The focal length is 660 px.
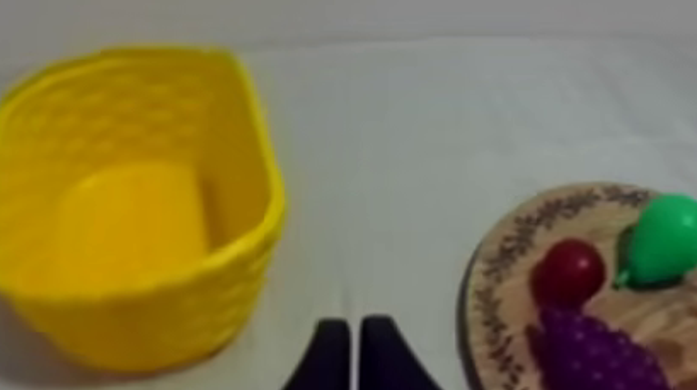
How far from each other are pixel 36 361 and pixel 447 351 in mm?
293

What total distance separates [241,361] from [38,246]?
17.5 cm

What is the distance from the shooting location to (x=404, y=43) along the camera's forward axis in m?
0.750

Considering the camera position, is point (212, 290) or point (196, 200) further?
point (196, 200)

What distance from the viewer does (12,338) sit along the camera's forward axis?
0.424m

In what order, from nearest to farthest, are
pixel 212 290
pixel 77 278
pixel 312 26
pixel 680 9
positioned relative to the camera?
pixel 212 290 → pixel 77 278 → pixel 312 26 → pixel 680 9

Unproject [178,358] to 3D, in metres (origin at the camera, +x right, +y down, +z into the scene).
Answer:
(-0.111, 0.106, 0.412)

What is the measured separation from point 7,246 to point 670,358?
1.617 ft

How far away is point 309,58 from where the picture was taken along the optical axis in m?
0.710

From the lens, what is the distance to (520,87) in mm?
710

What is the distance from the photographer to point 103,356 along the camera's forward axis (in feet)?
1.285

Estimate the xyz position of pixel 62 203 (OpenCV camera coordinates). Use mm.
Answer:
(-232, 5, 501)

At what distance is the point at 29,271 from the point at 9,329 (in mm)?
51

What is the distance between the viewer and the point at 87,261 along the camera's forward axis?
476 millimetres

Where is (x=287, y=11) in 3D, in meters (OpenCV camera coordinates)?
(-0.066, -0.200, 0.694)

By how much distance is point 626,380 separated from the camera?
387mm

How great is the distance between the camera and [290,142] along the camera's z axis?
611 millimetres

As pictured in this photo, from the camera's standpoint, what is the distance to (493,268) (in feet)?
1.657

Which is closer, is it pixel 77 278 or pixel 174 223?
pixel 77 278

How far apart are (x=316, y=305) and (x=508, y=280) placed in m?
0.150

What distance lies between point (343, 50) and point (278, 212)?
0.387m

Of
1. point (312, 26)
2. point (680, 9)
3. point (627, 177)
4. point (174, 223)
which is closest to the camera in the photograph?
point (174, 223)

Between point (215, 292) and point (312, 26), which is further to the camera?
point (312, 26)
